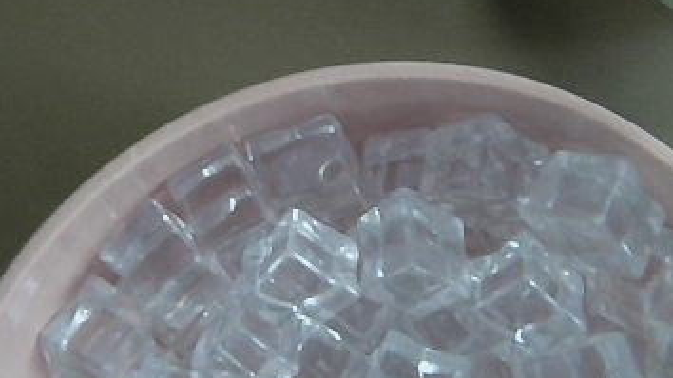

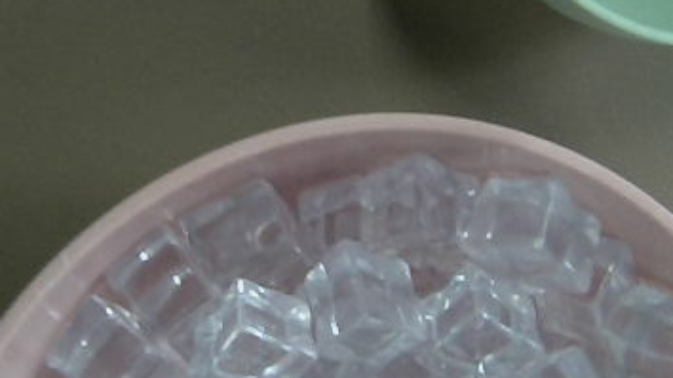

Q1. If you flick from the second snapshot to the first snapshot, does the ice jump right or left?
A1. right

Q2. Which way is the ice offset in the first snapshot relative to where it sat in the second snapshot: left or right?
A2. right

